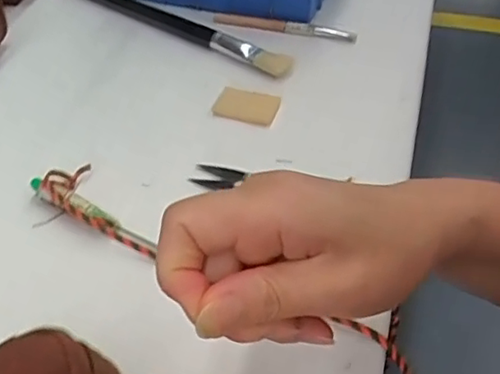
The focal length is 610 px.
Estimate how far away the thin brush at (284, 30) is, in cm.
52.8
